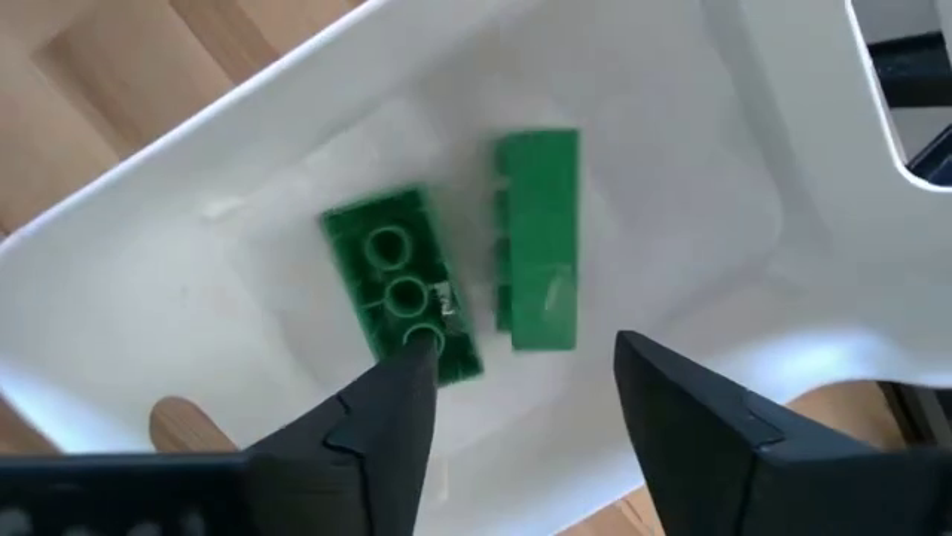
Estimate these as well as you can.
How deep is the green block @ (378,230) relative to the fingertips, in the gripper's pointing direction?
Approx. 0.047 m.
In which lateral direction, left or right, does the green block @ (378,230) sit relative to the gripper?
Left.
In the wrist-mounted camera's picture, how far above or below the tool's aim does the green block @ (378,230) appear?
Up 0.015 m.
